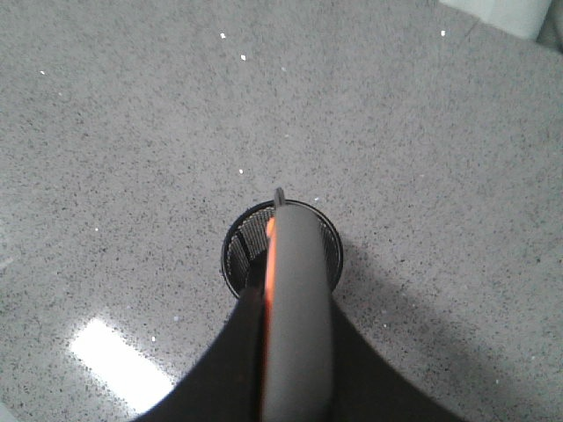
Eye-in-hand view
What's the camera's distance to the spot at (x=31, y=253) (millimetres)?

Approximately 420 mm

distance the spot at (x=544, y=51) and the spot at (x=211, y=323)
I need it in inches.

Approximately 18.8 in

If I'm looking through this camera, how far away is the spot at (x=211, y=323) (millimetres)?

Approximately 384 mm

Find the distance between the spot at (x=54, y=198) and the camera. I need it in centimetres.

Approximately 44.6 cm

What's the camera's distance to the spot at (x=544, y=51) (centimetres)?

Approximately 50.4 cm

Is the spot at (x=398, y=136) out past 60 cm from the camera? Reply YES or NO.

NO

